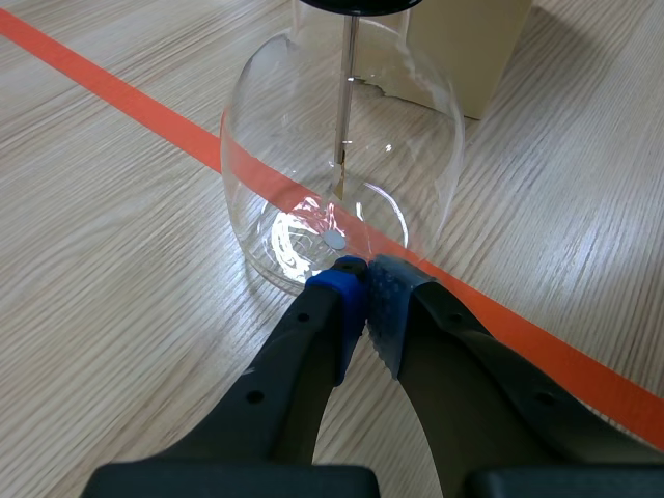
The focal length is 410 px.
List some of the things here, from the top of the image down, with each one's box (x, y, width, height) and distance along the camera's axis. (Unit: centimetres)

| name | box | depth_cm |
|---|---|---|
| beige cardboard box | [356, 0, 175, 118] | 22.2 |
| orange tape strip | [0, 9, 664, 440] | 16.2 |

